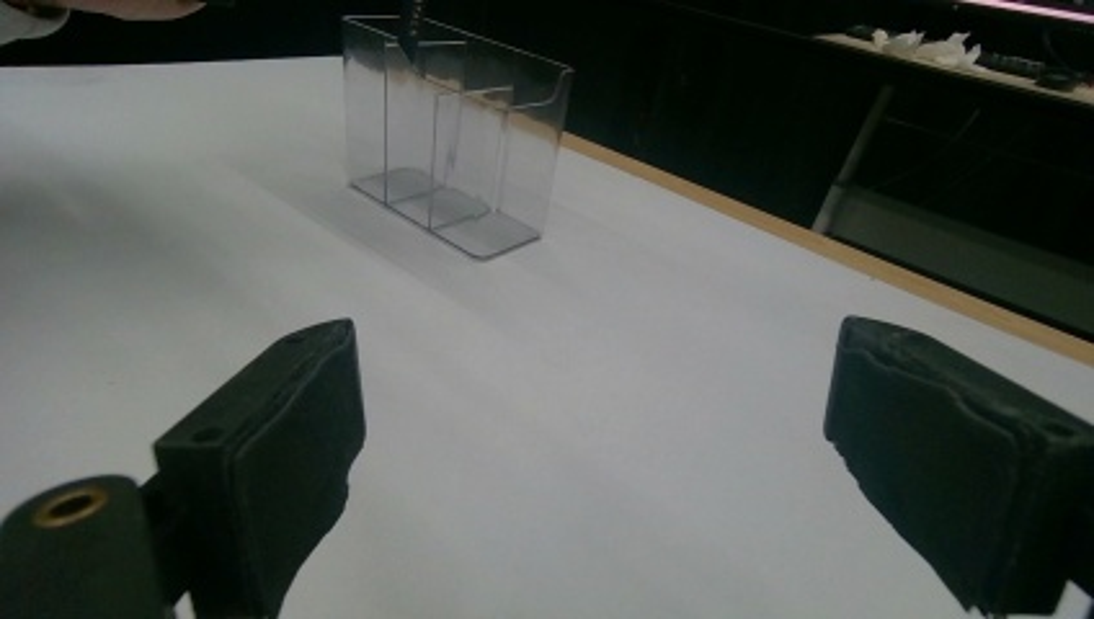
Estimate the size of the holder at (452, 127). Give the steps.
Actual span ≈ 12.1 cm
Edge pixels: (425, 228), (461, 33)
Span in pixels = sqrt((461 - 425)^2 + (228 - 33)^2) = 198 px
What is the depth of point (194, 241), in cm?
28.2
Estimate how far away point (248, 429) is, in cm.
6.3
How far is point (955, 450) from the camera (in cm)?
6.9
